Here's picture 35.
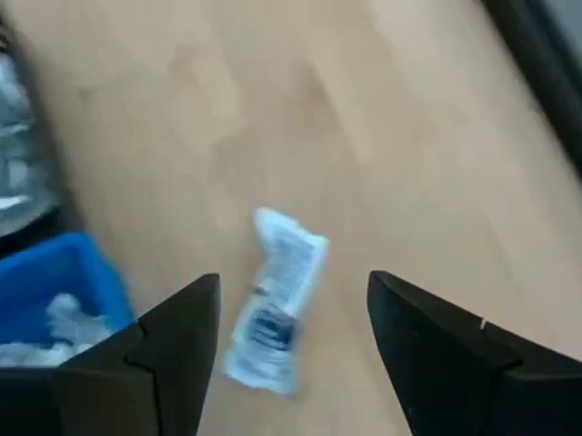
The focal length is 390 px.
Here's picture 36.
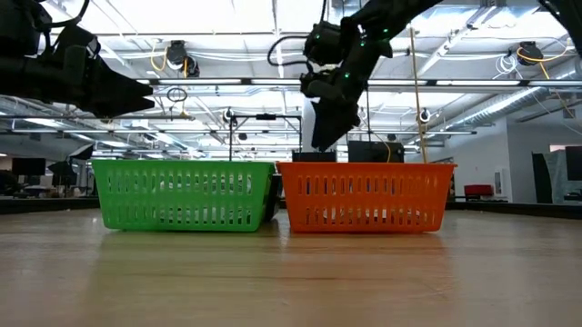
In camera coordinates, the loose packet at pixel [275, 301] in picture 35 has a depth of 217 millimetres.
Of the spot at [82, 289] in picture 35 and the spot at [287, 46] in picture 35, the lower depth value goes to the spot at [82, 289] in picture 35.
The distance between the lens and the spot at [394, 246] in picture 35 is 232 millimetres.
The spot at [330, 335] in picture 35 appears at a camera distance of 221 millimetres.
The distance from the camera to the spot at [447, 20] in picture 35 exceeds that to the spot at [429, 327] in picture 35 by 180 millimetres.
